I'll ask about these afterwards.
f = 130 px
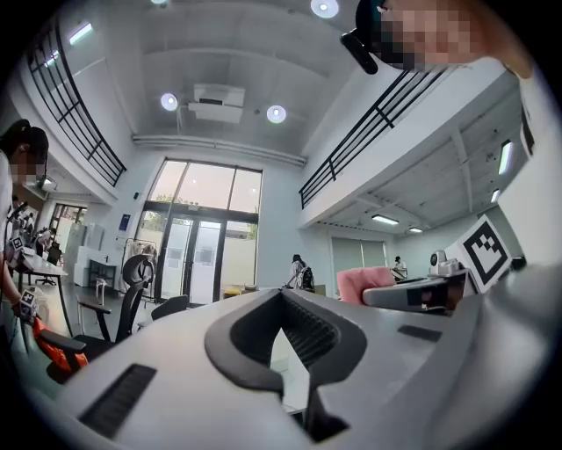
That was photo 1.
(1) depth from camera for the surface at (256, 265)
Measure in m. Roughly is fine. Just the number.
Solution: 3.3
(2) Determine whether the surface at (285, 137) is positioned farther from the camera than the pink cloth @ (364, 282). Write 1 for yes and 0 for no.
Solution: 1
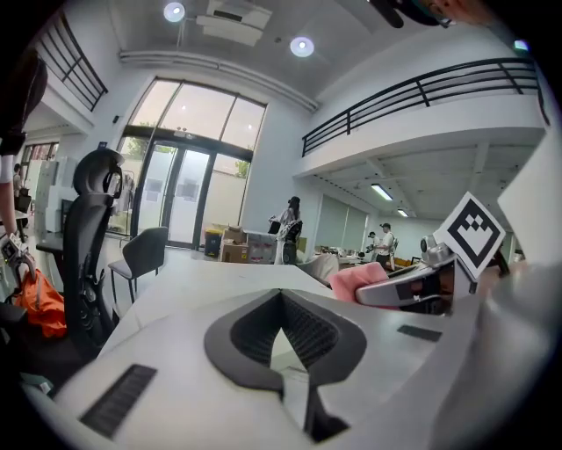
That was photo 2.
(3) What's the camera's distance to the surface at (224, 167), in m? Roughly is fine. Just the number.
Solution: 3.1
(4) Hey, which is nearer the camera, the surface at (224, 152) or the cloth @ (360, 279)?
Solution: cloth @ (360, 279)
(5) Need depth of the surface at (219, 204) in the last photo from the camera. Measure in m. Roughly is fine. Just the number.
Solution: 3.1
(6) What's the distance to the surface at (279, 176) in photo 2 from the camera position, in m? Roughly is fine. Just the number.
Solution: 3.5
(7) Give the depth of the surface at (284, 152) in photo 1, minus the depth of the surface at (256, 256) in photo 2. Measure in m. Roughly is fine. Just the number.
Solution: 1.7
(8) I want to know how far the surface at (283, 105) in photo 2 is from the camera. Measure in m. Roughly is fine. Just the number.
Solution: 3.3
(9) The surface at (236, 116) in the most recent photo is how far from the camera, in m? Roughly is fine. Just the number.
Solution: 3.0
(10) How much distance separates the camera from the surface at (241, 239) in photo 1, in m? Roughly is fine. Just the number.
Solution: 3.7
